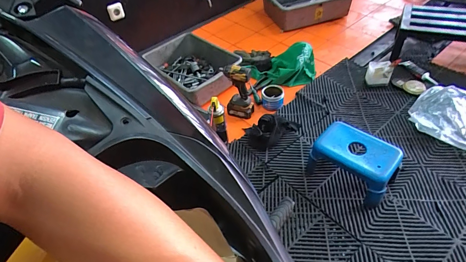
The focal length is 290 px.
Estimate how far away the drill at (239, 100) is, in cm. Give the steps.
Edges: (235, 65), (241, 118)
Actual size ≈ 23.3 cm
Size in the image = sqrt((241 - 235)^2 + (118 - 65)^2) = 53 px
Depth = focal length * actual size / size in the image = 290 * 23.3 / 53 = 127.5 cm
